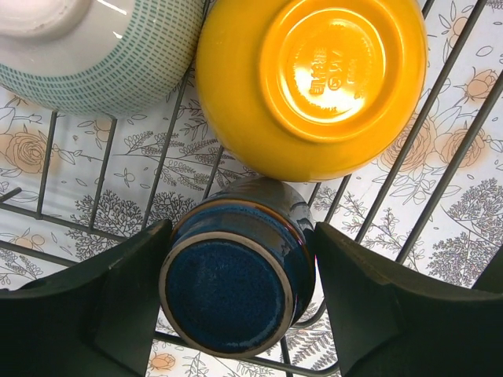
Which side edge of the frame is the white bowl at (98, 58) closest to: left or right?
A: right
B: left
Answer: B
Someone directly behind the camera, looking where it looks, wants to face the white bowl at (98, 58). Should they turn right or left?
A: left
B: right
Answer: A
